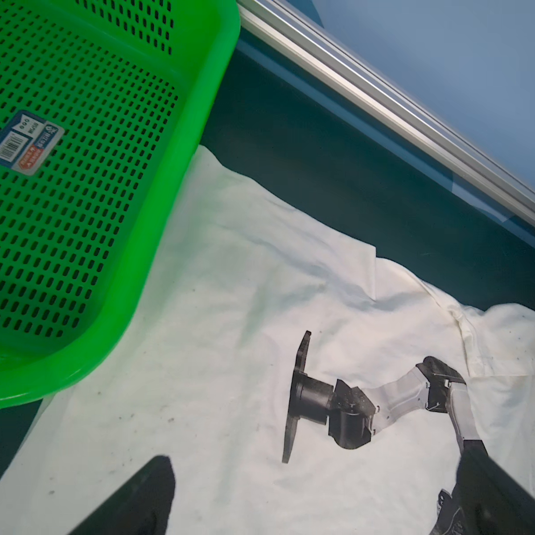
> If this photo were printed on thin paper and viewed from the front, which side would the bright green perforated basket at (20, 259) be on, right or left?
left
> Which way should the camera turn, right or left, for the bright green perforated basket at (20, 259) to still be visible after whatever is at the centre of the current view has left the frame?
left
